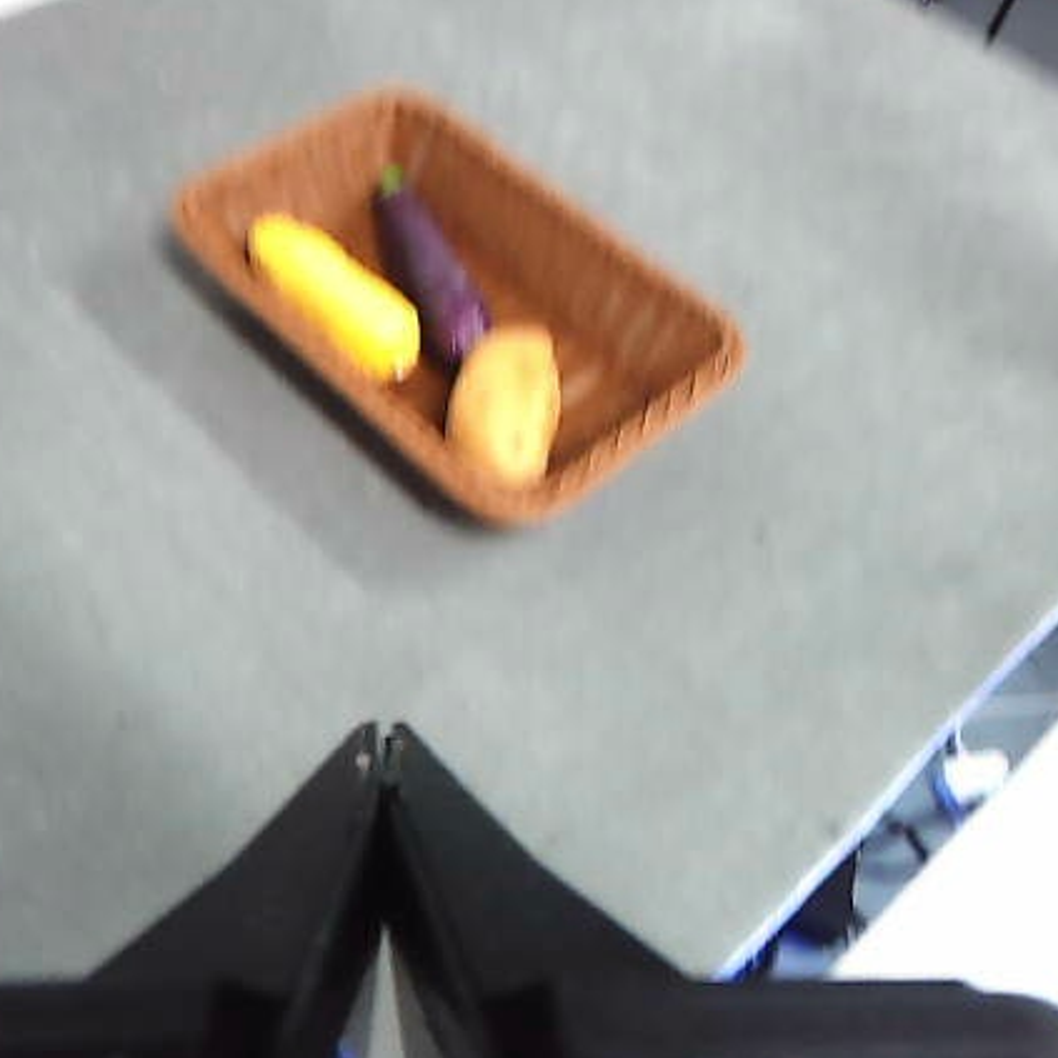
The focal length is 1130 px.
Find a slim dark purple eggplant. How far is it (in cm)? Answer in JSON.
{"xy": [421, 261], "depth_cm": 68.1}
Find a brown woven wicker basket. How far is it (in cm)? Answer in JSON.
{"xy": [649, 348], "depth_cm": 63.6}
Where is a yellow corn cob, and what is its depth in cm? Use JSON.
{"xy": [358, 311], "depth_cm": 62.5}
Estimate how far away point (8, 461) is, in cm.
60.9
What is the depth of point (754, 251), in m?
0.73
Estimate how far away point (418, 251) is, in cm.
68.6
